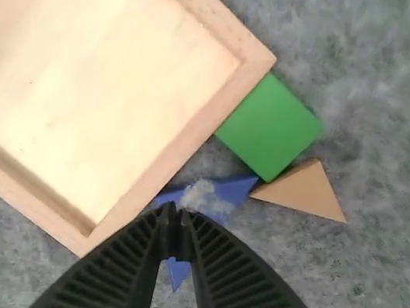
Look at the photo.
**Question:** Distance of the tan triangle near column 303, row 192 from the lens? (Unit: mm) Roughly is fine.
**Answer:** Around 164 millimeters.

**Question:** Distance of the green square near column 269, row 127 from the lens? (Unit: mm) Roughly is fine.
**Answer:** Around 160 millimeters.

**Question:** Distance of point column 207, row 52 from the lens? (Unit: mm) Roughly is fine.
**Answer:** Around 159 millimeters.

